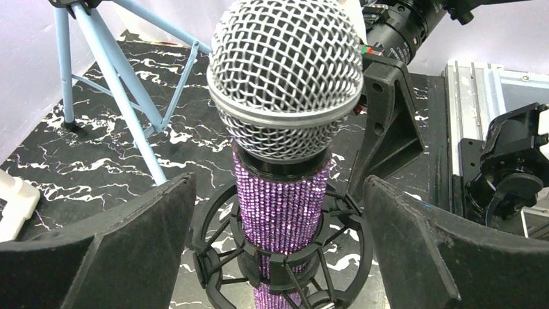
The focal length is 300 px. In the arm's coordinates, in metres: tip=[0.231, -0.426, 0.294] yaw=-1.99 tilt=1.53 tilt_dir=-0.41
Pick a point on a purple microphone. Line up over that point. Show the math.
Purple microphone: pixel (285, 79)
Spot straight below the gripper: (278, 180)
Error right in the picture ≈ 0.008 m
Error up in the picture ≈ -0.013 m (measured parallel to the ground, though from here the point appears above the landing spot)
Picture right, in the arm's axes = (cos(yaw), sin(yaw)) = (cos(-1.99), sin(-1.99)) = (-0.407, -0.913)
Picture up, in the arm's axes = (-sin(yaw), cos(yaw)) = (0.913, -0.407)
Move = error right × picture right + error up × picture up = 0.008 × (-0.407, -0.913) + (-0.013) × (0.913, -0.407) = (-0.015, -0.002) m
New position = tip + move = (0.231, -0.426) + (-0.015, -0.002) = (0.216, -0.428) m
Length of the move = √((-0.015)² + (-0.002)²) = 0.015 m
Lined up before moving (within 0.02 m)? 0.015 < 0.02, so yes
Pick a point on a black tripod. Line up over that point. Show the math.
Black tripod: pixel (211, 262)
Spot straight below the gripper: (278, 180)
Error right in the picture ≈ -0.035 m
Error up in the picture ≈ -0.031 m
Picture right, in the arm's axes = (cos(yaw), sin(yaw)) = (cos(-1.99), sin(-1.99)) = (-0.407, -0.913)
Picture up, in the arm's axes = (-sin(yaw), cos(yaw)) = (0.913, -0.407)
Move = error right × picture right + error up × picture up = -0.035 × (-0.407, -0.913) + (-0.031) × (0.913, -0.407) = (-0.014, 0.045) m
New position = tip + move = (0.231, -0.426) + (-0.014, 0.045) = (0.217, -0.381) m
Length of the move = √((-0.014)² + 0.045²) = 0.047 m
Lined up before moving (within 0.02 m)? 0.047 ≥ 0.02, so no
